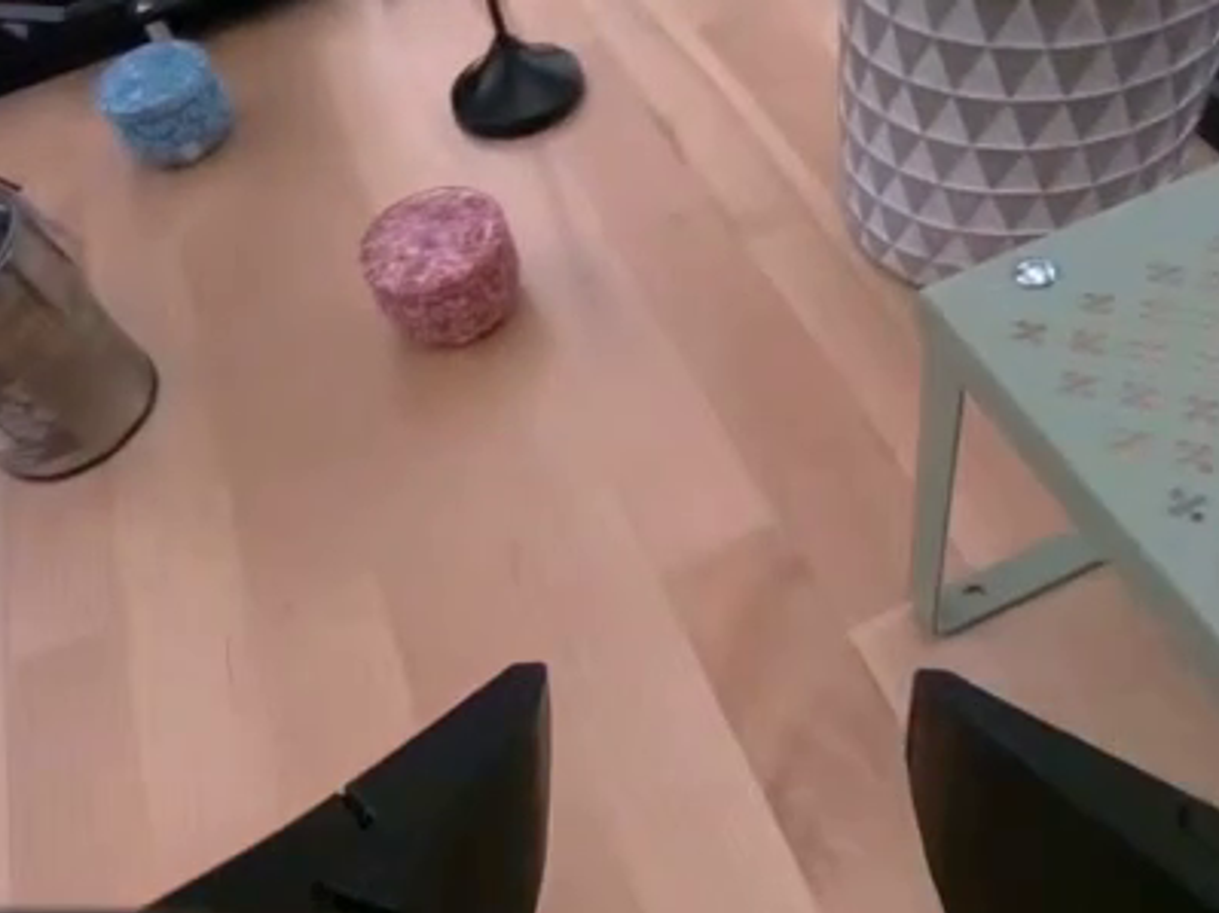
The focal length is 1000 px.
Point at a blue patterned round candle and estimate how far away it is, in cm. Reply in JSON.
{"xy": [157, 93], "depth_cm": 49.2}
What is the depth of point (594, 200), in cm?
45.7
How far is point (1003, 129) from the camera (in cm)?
32.1
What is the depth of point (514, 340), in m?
0.418
